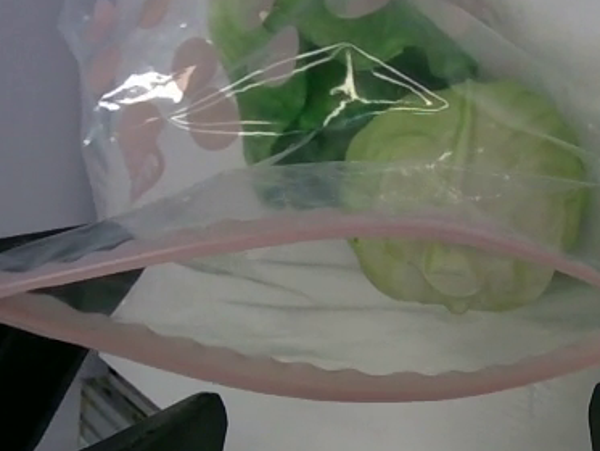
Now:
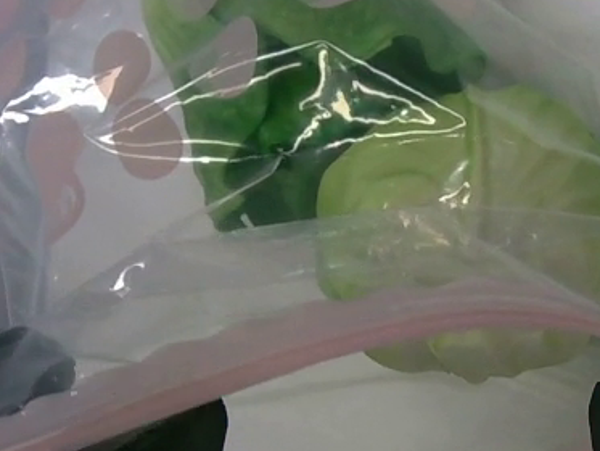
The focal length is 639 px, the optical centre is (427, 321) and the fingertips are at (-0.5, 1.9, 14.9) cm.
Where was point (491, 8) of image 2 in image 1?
[480, 28]
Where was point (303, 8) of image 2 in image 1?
[334, 20]
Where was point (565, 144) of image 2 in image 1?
[533, 128]
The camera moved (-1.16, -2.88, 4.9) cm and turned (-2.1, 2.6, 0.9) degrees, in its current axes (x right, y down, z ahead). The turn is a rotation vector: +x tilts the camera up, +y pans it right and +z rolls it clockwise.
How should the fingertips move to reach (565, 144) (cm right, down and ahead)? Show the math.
In image 1: (533, 128)
Lens distortion: small
With the camera's turn undone = (533, 128) rotated by (2.1, -2.6, -0.9) degrees = (501, 102)
Parallax in x = 501 - 565 = -64 px
Pixels from centre = 501 - 427 = 74 px
Depth = (focal length × move right - pixels from centre × move ahead) / parallax = (639 × (-1.16) - 74 × 4.9) / (-64) = (-741.24 - 362.6) / (-64) = -1103.84 / (-64) = 17.2 cm
Right of the camera = (x - centre x) × depth / focal length = (565 - 427) × 17.2 / 639 = 3.7 cm
Down from the camera = (y - centre y) × depth / focal length = (144 - 321) × 17.2 / 639 = -4.8 cm
Offset = (right, down, depth) - fingertips = (3.7, -4.8, 17.2) - (-0.5, 1.9, 14.9) = (4.2, -6.7, 2.3) cm
Would closing now pinch that exact spot? no
